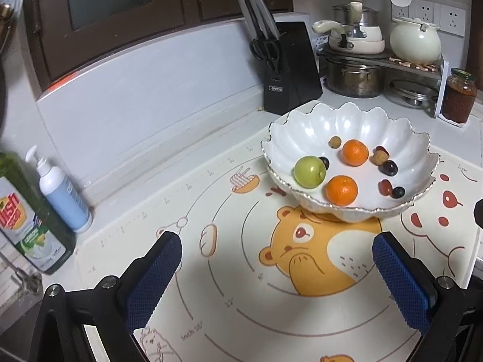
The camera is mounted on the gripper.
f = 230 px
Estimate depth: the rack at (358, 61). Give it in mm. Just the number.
587
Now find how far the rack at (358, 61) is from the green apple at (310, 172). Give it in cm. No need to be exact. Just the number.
44
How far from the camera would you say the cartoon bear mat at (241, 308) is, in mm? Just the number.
229
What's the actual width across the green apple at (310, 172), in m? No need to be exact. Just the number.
0.05
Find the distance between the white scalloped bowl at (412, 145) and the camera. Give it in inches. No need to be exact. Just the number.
15
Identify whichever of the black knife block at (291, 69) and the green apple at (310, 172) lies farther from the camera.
black knife block
